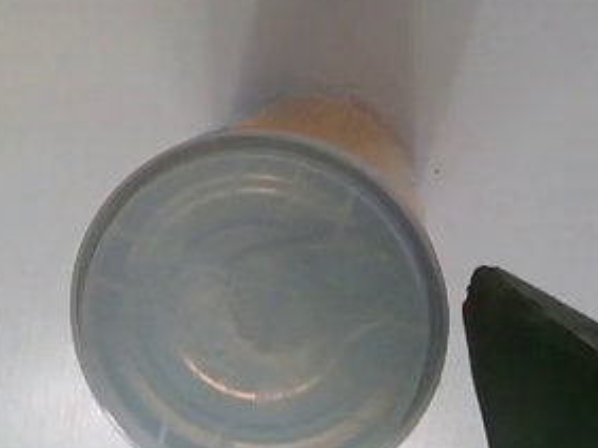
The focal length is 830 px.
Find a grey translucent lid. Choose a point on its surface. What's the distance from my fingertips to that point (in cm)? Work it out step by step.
Where the fingertips would meet: at (220, 282), depth ≈ 14.9 cm
Grey translucent lid: at (259, 294), depth ≈ 13.9 cm
Forward = object depth - fingertip depth = 13.9 - 14.9 = -1.0 cm
Right of the fingertips ≈ 0.7 cm
Down from the fingertips ≈ 0.1 cm
Distance = sqrt(forward^2 + right^2 + down^2) = sqrt((-1.0)^2 + 0.7^2 + 0.1^2) = 1.2 cm
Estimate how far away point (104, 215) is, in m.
0.14
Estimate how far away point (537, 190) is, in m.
0.27
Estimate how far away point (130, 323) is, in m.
0.14
